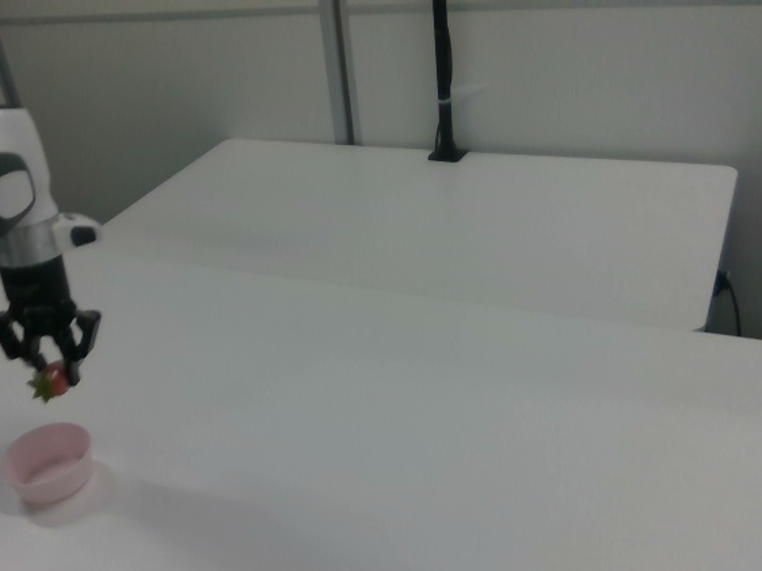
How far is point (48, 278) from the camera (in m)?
0.98
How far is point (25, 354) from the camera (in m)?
1.05
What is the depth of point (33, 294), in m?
0.98
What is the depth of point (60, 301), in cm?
100.7
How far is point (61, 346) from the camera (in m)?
1.03
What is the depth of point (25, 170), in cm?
88.9
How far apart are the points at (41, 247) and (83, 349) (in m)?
0.14
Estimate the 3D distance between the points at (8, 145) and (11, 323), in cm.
24.9
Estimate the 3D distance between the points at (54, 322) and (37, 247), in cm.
10.8
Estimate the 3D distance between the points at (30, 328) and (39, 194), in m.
0.17
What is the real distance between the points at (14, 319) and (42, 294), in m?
0.07
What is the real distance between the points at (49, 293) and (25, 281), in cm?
3.2
